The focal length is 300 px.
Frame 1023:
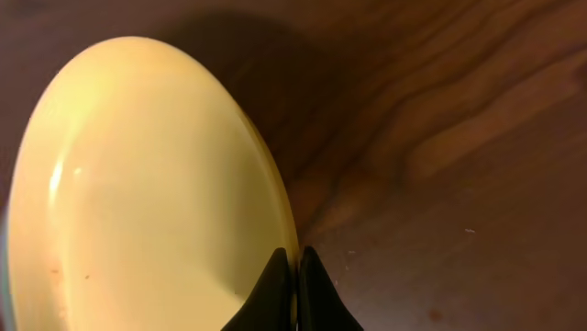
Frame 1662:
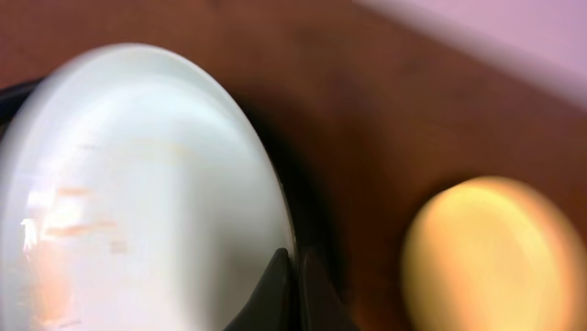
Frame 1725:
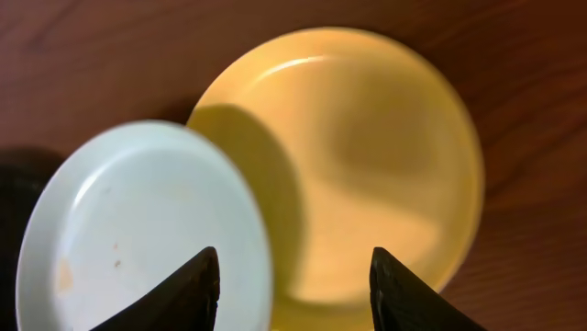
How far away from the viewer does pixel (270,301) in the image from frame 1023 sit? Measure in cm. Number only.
6.3
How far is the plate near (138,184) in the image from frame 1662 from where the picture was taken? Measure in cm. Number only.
13.5
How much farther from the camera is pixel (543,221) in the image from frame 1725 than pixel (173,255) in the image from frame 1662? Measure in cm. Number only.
3.5
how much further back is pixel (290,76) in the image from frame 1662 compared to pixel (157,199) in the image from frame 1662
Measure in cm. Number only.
20.6
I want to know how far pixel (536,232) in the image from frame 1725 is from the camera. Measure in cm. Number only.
16.6
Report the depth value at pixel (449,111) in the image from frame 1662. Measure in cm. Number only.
38.3
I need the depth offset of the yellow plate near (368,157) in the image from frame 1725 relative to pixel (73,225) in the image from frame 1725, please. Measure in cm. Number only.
-4.1
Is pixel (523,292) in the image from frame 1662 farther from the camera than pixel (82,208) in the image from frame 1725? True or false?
true
